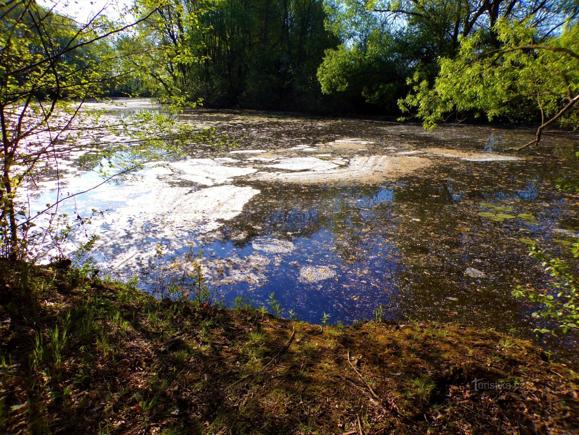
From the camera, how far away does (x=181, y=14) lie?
10.6 ft

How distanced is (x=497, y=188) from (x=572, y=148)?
263 inches

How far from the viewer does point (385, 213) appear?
5383mm

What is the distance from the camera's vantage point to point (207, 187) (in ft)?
20.6

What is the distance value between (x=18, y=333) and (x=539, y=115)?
20867 mm

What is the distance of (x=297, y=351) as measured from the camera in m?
2.27

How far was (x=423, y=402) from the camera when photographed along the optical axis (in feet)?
5.98

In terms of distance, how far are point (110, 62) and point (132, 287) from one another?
2010 millimetres

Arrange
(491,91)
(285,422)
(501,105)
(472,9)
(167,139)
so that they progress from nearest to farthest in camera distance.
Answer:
1. (285,422)
2. (167,139)
3. (501,105)
4. (491,91)
5. (472,9)

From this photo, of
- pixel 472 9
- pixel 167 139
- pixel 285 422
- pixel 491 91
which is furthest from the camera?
pixel 472 9

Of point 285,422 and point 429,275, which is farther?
point 429,275

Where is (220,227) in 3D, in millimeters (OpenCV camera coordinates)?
(-982, 144, 4680)

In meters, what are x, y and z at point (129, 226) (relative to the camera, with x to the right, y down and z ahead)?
(-2.20, 0.12, 4.55)

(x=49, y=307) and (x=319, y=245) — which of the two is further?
(x=319, y=245)

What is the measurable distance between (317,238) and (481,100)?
3.69 metres

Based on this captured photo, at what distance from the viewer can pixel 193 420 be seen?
1.70 metres

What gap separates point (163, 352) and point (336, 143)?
988cm

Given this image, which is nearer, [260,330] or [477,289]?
[260,330]

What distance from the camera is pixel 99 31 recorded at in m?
2.65

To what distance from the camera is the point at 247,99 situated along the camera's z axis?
998 inches

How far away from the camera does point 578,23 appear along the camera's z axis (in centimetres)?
392

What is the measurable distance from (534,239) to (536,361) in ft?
8.96

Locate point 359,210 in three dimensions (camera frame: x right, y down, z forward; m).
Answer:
(1.17, -0.12, 5.51)
